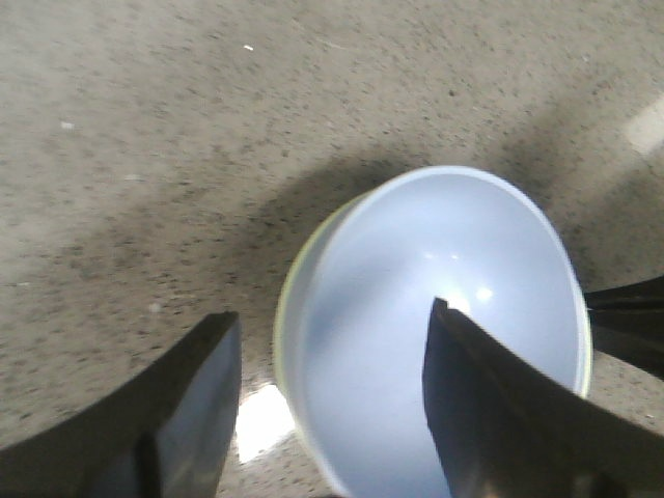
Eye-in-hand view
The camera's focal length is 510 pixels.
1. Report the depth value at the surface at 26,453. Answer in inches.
It's about 2.5 inches away.
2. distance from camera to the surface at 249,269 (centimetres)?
Somewhere near 24.3 centimetres.
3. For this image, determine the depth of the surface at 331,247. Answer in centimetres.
About 18.1 centimetres from the camera.
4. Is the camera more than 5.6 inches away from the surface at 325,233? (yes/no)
Yes.
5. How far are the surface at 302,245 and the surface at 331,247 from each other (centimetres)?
About 7.0 centimetres.
